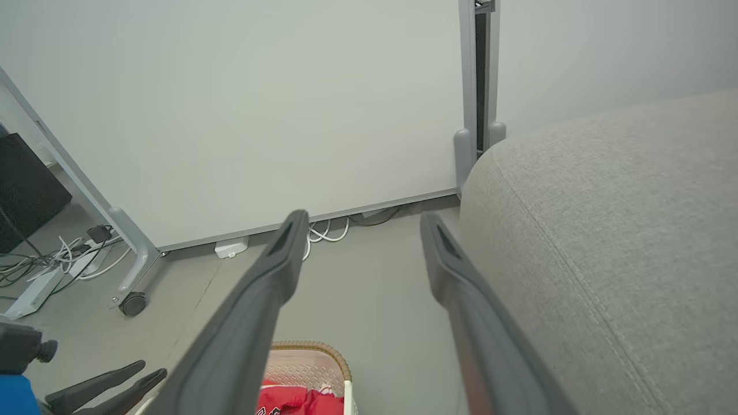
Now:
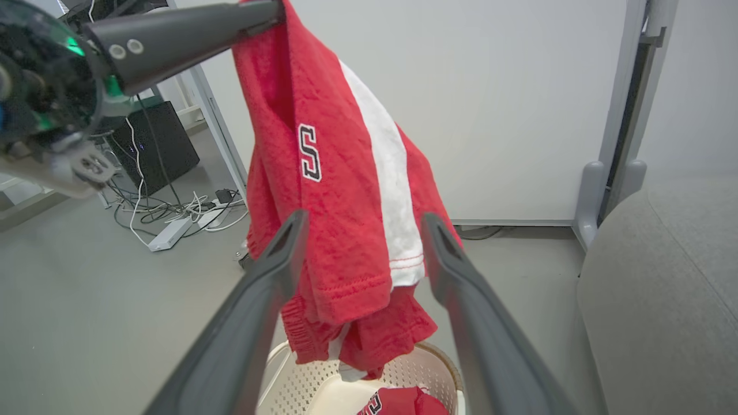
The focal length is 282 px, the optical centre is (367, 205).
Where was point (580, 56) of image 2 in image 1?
[425, 29]
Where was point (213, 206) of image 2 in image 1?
[87, 249]
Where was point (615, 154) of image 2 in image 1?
[477, 120]
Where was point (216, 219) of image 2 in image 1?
[91, 263]
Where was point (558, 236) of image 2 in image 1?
[448, 205]
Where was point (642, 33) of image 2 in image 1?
[476, 5]
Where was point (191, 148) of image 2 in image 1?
[58, 187]
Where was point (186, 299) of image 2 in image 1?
[60, 367]
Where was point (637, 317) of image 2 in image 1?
[493, 272]
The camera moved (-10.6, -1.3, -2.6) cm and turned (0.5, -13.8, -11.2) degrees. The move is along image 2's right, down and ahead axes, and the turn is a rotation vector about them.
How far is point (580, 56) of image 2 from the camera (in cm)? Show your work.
In image 1: (425, 29)
Lens distortion: too large to triangulate
Estimated depth ≈ 51.9 cm
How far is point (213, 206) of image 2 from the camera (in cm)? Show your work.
In image 1: (87, 249)
Lens distortion: too large to triangulate
Estimated depth ≈ 131.3 cm
